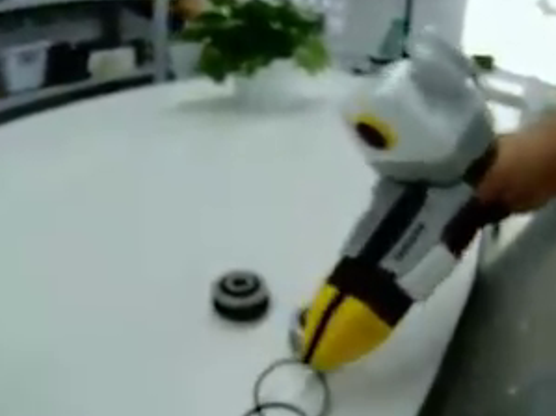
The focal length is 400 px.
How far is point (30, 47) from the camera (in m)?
1.662
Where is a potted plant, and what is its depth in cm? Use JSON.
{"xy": [253, 32], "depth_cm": 77.4}
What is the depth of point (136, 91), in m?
1.143
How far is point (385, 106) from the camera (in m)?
0.188
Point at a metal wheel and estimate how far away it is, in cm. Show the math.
Pixel: (238, 296)
Endpoints: (212, 296), (268, 296)
Size in pixels = 268 − 212 = 56 px
Physical size ≈ 4.0 cm
Depth = focal length × physical size / size in pixels = 400 × 4.0 / 56 = 28.6 cm
